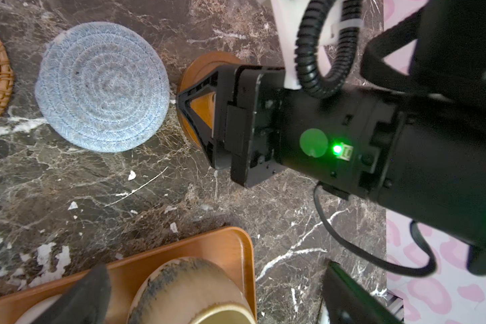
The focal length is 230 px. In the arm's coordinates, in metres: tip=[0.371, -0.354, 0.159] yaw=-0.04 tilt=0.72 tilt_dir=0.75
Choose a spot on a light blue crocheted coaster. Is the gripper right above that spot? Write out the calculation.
Light blue crocheted coaster: at (103, 82)
Spot straight below the gripper: (132, 207)
Gap right in the image ≈ -0.027 m
Gap up in the image ≈ 0.106 m
Image right, in the arm's axes = (cos(yaw), sin(yaw)) = (cos(-0.04), sin(-0.04)) = (0.999, -0.040)
Image up, in the arm's axes = (-sin(yaw), cos(yaw)) = (0.040, 0.999)
Move = gap right × image right + gap up × image up = -0.027 × (0.999, -0.040) + 0.106 × (0.040, 0.999) = (-0.023, 0.107) m
Target = tip + move = (0.371, -0.354) + (-0.023, 0.107) = (0.348, -0.247) m
Distance to move = √((-0.023)² + 0.107²) = 0.109 m
Lined up (within 0.02 m)? 0.109 ≥ 0.02, so no
